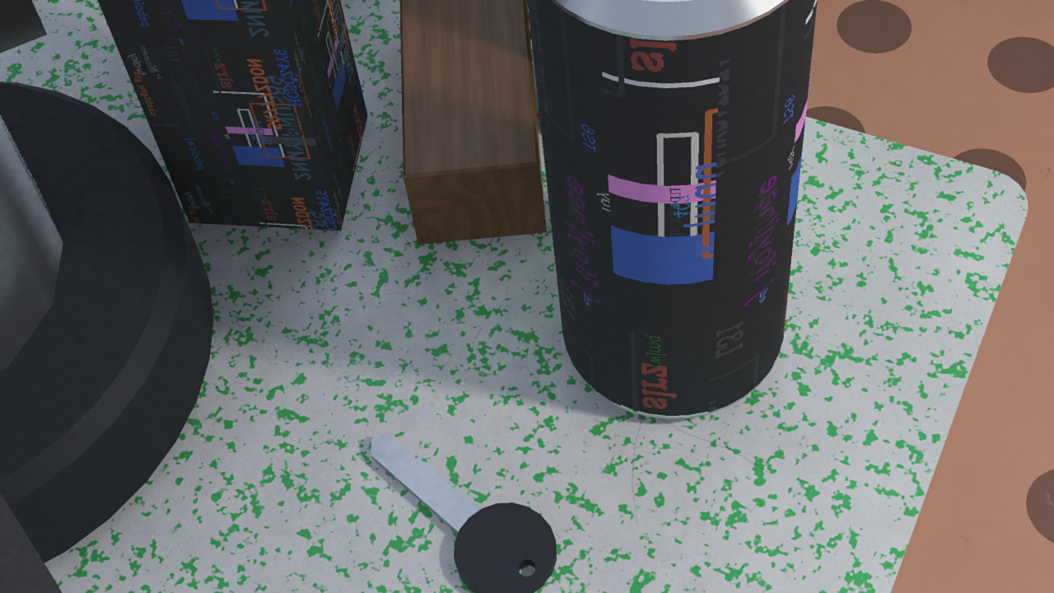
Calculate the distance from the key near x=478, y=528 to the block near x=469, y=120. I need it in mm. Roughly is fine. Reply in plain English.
102 millimetres or so.
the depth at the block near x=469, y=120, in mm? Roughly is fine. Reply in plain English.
394 millimetres, roughly.
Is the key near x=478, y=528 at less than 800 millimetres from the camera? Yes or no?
yes
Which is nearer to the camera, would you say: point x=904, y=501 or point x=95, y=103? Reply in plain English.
Point x=904, y=501 is nearer the lens.
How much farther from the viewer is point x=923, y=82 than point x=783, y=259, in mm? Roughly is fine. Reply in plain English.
90 millimetres more distance.
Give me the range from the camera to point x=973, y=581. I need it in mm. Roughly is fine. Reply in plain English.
349 millimetres or so.
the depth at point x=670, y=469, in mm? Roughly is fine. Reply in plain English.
I'd estimate 367 millimetres.
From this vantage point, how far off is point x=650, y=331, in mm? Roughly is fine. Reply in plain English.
Maybe 341 millimetres.
